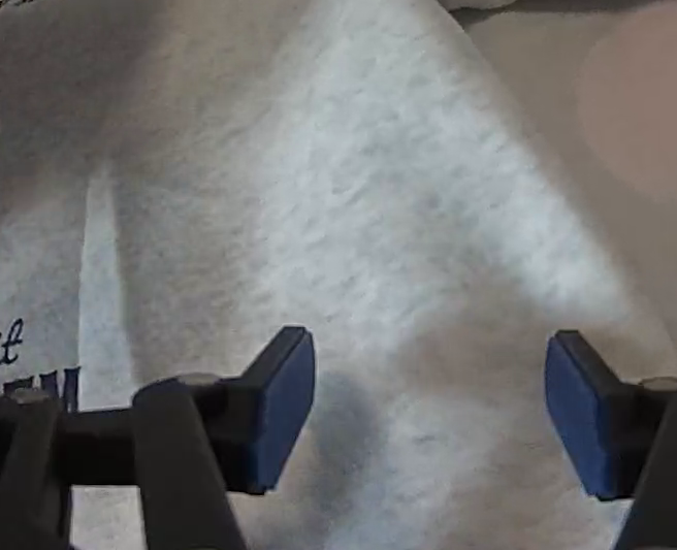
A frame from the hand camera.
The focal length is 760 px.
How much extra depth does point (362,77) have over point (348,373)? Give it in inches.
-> 1 in.
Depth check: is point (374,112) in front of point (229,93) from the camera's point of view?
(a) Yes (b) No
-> a
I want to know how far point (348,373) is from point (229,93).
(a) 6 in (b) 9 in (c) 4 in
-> c
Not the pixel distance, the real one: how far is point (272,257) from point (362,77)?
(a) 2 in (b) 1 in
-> a
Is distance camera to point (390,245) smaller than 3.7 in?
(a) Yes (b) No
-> b
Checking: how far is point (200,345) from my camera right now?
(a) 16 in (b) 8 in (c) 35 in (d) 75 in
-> b
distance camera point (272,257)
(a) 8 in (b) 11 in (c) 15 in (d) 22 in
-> a
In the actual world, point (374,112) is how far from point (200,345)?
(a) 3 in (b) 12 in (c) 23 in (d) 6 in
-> a
